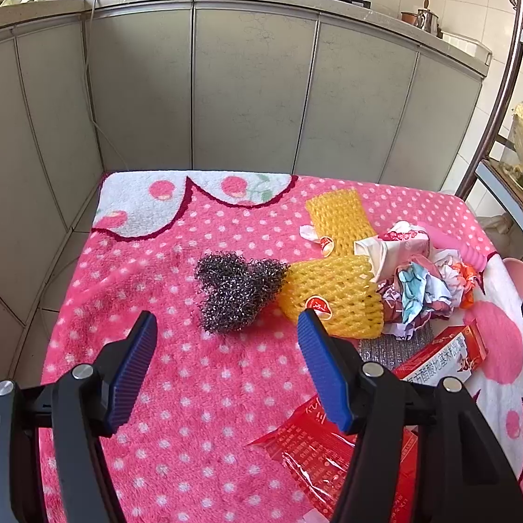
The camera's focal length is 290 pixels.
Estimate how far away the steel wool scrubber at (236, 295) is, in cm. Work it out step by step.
Actual size ≈ 5.4 cm
Edges: (230, 332), (244, 257)
Size in the image = √((244 − 230)² + (332 − 257)²) = 76 px
Depth = focal length × actual size / size in the image = 290 × 5.4 / 76 = 20.6 cm
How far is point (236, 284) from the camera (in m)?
0.191
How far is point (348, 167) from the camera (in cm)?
108.0
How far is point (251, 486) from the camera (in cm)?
12.9
